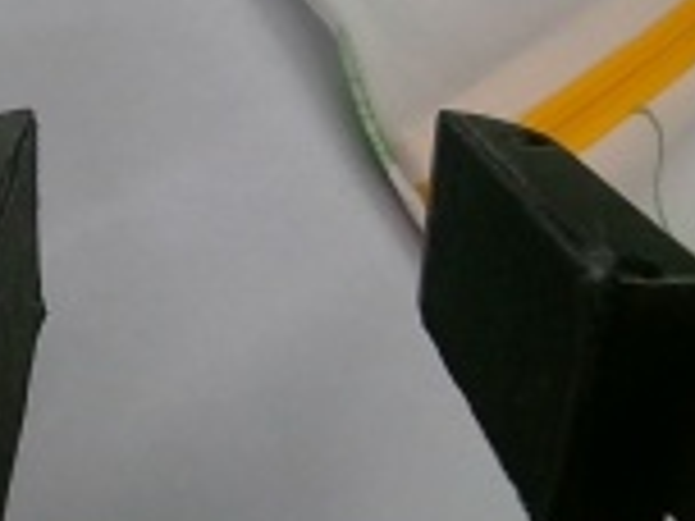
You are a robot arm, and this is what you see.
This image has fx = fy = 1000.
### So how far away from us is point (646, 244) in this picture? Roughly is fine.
9 cm.

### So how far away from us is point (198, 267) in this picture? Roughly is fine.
16 cm.

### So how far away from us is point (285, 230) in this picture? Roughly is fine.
17 cm.

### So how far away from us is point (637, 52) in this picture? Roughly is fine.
22 cm.

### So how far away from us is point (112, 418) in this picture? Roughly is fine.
15 cm.

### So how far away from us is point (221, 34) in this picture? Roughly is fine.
17 cm.

